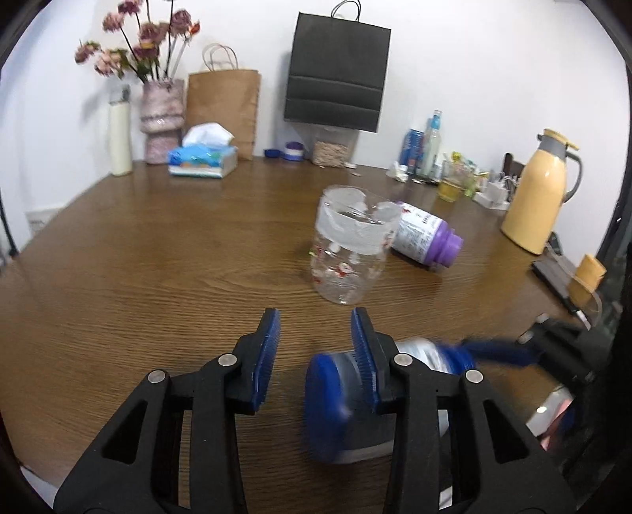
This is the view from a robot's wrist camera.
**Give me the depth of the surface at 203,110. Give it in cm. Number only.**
53.0

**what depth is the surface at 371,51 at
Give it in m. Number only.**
0.453

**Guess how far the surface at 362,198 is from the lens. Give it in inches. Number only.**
8.5

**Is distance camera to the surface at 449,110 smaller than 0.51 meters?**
nope

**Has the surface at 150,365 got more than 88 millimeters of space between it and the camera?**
yep

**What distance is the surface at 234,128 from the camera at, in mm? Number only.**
567

